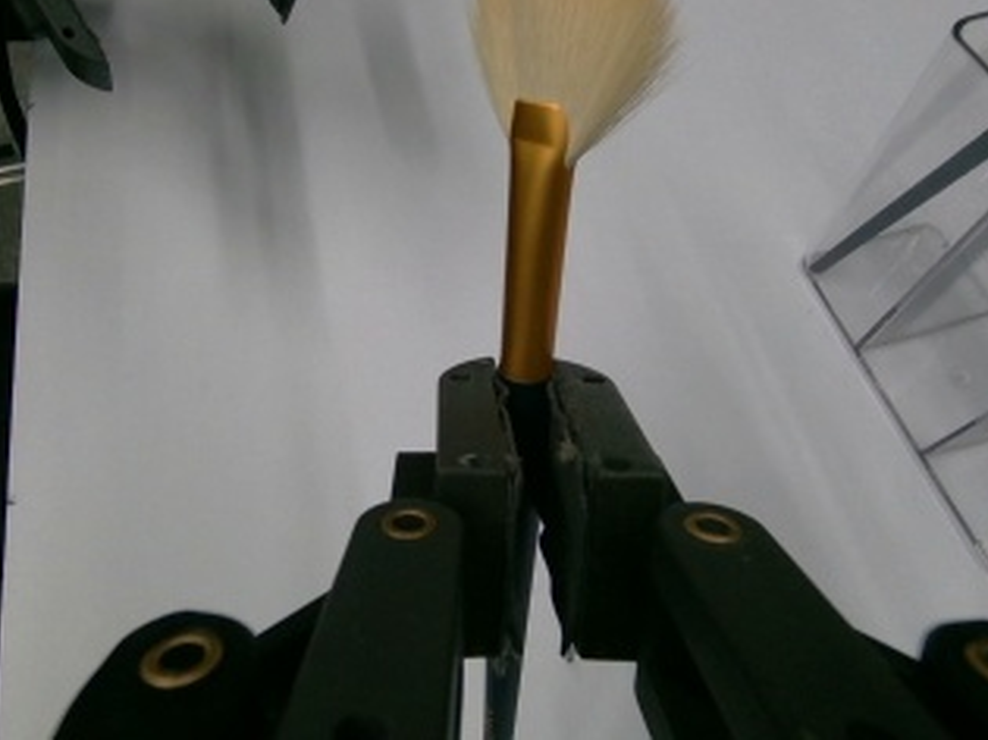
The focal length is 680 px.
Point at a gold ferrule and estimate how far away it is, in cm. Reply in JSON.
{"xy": [541, 174], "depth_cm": 8.4}
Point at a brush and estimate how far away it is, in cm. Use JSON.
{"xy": [575, 42], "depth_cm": 8.3}
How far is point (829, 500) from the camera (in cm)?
21.9
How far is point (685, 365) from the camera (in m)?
0.245
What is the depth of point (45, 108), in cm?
33.3
